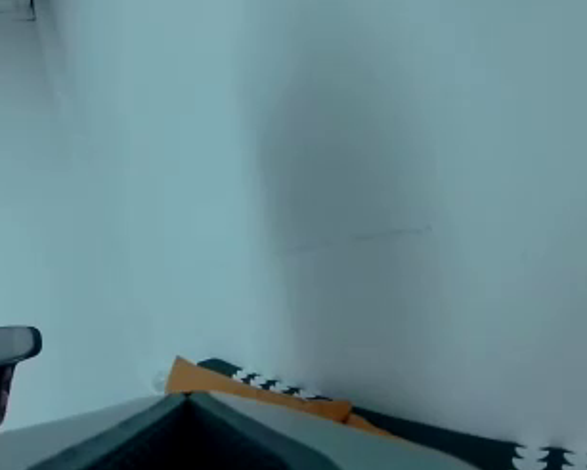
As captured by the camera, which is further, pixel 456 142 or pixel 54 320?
pixel 54 320

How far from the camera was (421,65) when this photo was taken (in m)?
0.300

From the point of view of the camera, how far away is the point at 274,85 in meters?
0.421

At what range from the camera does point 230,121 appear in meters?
0.495

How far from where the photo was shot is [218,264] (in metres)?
0.638

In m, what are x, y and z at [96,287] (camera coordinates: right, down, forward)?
(-0.894, 0.253, 1.108)

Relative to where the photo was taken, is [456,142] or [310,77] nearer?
[456,142]

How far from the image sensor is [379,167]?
0.368 metres

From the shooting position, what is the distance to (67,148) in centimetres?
107.4

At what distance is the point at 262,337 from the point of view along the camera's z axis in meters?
0.601

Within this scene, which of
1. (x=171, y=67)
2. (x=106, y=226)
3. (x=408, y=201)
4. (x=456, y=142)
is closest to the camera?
(x=456, y=142)

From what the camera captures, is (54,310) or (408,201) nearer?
(408,201)

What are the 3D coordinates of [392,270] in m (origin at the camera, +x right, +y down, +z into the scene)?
(0.131, 0.045, 0.390)

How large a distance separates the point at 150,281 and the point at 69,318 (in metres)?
0.538

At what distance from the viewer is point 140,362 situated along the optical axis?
1.174 metres

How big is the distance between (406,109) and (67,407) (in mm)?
1572

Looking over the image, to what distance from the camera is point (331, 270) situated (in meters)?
0.453

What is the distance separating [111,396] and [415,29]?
1607mm

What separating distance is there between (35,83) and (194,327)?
4.785 feet

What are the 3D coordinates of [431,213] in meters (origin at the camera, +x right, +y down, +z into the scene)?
(0.160, -0.025, 0.341)

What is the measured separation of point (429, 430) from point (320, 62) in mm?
539

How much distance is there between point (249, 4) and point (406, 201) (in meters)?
0.378

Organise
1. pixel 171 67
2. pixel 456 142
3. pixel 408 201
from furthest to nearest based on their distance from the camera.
pixel 171 67 → pixel 408 201 → pixel 456 142
